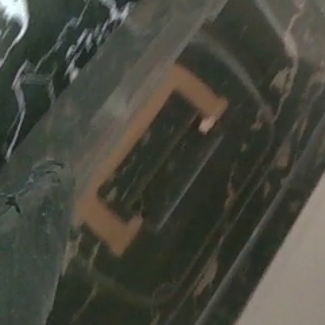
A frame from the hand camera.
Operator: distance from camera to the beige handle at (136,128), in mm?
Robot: 374 millimetres
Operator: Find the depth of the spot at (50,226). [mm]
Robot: 140 millimetres
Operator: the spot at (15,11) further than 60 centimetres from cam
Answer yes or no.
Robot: no
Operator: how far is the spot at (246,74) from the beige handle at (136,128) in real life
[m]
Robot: 0.099 metres
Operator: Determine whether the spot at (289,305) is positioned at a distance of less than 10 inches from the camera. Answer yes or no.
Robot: yes
